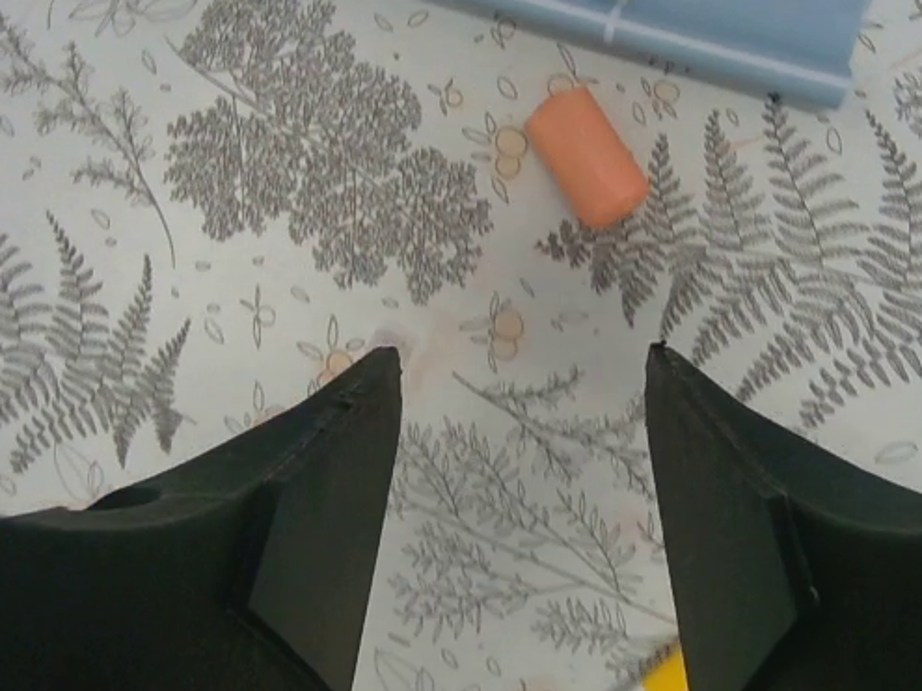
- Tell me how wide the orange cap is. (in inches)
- 0.9 inches
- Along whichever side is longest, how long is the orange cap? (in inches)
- 1.7 inches
